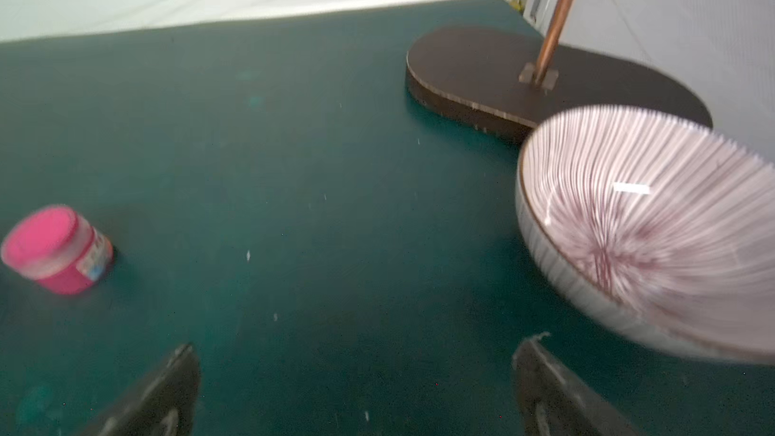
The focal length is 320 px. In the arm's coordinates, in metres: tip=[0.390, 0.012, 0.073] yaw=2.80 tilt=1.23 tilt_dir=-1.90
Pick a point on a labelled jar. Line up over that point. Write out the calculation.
Labelled jar: pixel (58, 250)
Going straight down, the gripper lands at: (358, 410)
Offset right in the image ≈ -0.157 m
Offset up in the image ≈ 0.061 m
Image right, in the arm's axes = (cos(yaw), sin(yaw)) = (cos(2.80), sin(2.80)) = (-0.942, 0.335)
Image up, in the arm's axes = (-sin(yaw), cos(yaw)) = (-0.335, -0.942)
Move = offset right × image right + offset up × image up = -0.157 × (-0.942, 0.335) + 0.061 × (-0.335, -0.942) = (0.127, -0.110) m
Target = tip + move = (0.390, 0.012) + (0.127, -0.110) = (0.517, -0.098) m
Distance to move = √(0.127² + (-0.110)²) = 0.168 m
Already lined up (within 0.02 m)? 0.168 ≥ 0.02, so no
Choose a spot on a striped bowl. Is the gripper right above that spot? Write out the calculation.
Striped bowl: pixel (676, 234)
Going straight down, the gripper lands at: (358, 410)
Offset right in the image ≈ 0.162 m
Offset up in the image ≈ 0.065 m
Image right, in the arm's axes = (cos(yaw), sin(yaw)) = (cos(2.80), sin(2.80)) = (-0.942, 0.335)
Image up, in the arm's axes = (-sin(yaw), cos(yaw)) = (-0.335, -0.942)
Move = offset right × image right + offset up × image up = 0.162 × (-0.942, 0.335) + 0.065 × (-0.335, -0.942) = (-0.174, -0.007) m
Target = tip + move = (0.390, 0.012) + (-0.174, -0.007) = (0.216, 0.005) m
Distance to move = √((-0.174)² + (-0.007)²) = 0.174 m
Lined up (within 0.02 m)? 0.174 ≥ 0.02, so no
